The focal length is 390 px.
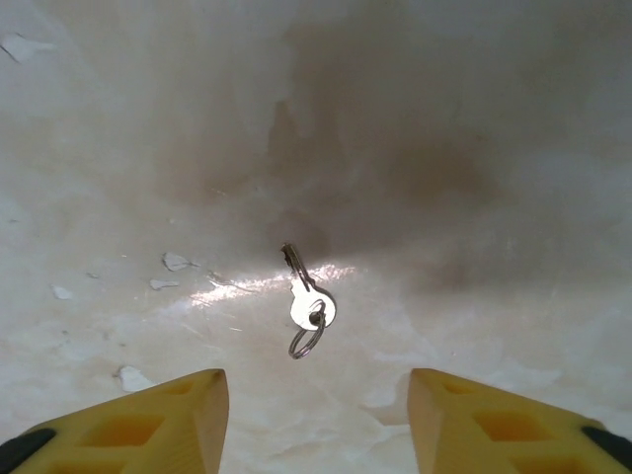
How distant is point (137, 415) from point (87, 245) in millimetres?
76

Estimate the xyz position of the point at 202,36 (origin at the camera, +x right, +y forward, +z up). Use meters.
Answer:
(-0.029, 0.097, 0.052)

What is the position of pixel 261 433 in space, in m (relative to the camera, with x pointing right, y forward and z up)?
(-0.021, 0.147, -0.073)

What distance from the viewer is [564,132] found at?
94mm

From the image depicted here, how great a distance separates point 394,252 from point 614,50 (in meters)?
0.069

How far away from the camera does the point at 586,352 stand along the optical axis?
0.376ft

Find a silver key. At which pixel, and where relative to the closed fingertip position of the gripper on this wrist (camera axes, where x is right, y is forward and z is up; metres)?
[308, 304], offset (-0.003, 0.029, 0.015)

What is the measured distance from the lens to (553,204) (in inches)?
3.95

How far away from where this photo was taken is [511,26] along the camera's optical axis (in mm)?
87

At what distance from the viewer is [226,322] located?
0.129 metres

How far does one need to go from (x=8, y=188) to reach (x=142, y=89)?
59 mm

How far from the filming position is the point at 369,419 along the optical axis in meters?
0.136

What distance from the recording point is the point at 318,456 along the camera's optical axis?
14.7 centimetres

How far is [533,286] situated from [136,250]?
12.1 cm

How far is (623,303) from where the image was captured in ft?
0.353

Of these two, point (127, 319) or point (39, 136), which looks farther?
point (127, 319)

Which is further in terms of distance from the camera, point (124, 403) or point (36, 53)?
point (36, 53)

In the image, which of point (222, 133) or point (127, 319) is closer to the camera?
point (222, 133)
